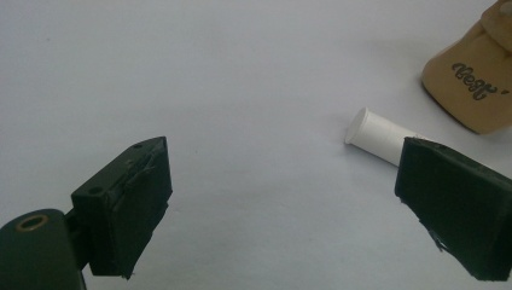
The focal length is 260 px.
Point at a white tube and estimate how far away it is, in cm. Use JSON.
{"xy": [373, 133], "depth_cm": 16.5}
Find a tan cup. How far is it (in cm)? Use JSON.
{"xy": [466, 79], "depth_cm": 19.3}
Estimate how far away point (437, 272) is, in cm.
14.3
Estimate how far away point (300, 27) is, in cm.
25.5
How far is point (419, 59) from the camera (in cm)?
25.7
